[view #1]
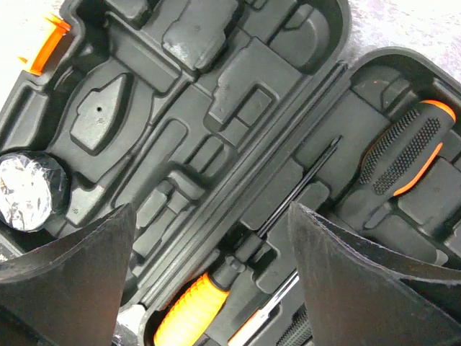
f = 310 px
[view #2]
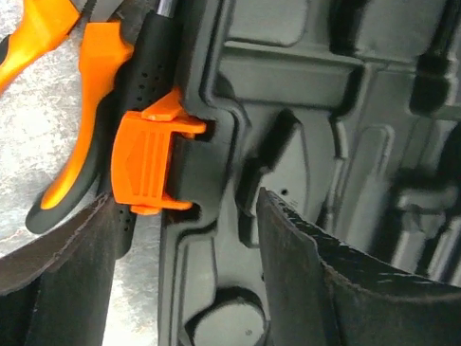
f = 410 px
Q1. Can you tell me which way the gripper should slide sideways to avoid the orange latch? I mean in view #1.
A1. Right

